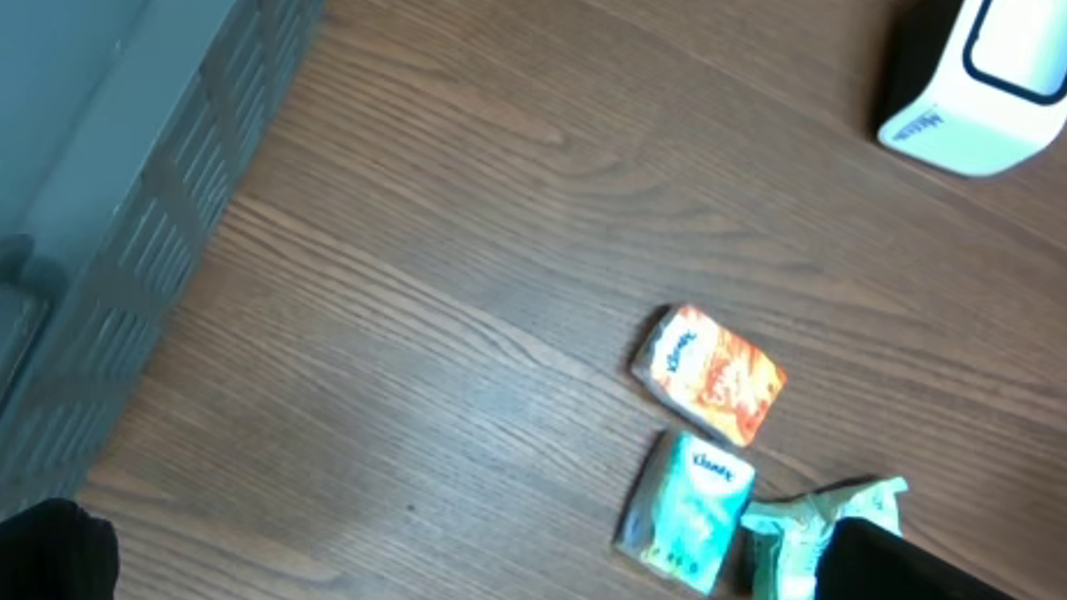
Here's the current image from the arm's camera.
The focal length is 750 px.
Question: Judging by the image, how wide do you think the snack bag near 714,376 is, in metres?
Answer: About 0.052 metres

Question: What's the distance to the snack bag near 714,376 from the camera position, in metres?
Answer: About 0.421 metres

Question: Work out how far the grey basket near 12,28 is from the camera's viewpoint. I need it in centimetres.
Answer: About 39.3 centimetres

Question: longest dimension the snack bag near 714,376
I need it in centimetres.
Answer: About 7.8 centimetres

